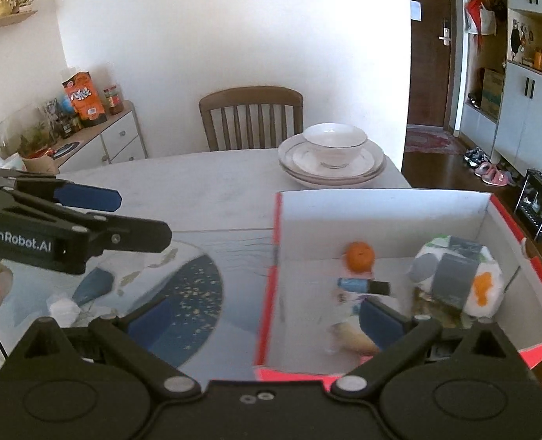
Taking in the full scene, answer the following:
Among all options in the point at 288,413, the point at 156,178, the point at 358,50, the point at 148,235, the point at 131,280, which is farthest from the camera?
the point at 358,50

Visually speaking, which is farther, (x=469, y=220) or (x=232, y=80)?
(x=232, y=80)

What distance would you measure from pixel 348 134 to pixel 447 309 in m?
0.367

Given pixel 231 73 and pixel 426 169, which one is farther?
pixel 426 169

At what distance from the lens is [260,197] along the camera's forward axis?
52.4 cm

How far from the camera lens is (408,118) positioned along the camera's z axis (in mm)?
2676

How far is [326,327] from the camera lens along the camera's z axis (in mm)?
281

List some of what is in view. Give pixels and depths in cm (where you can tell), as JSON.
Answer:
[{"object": "patterned white pack", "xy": [457, 276], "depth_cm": 25.6}, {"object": "black cap", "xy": [380, 287]}, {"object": "wooden chair", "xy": [251, 118], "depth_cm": 124.2}, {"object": "blue patterned mat", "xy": [191, 290], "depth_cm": 36.6}]

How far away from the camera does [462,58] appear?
6.775ft

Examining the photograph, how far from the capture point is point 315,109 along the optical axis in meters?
1.231

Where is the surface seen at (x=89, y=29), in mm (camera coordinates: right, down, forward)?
(-869, -940, 980)

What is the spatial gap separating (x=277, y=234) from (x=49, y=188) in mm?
205

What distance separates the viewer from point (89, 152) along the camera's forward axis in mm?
951

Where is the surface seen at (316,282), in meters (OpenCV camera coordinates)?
(0.057, 0.077, 0.353)

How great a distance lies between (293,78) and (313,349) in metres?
1.146

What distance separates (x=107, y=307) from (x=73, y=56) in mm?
1433

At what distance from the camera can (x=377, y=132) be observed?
126.8 centimetres

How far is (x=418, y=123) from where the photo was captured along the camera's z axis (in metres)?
2.704
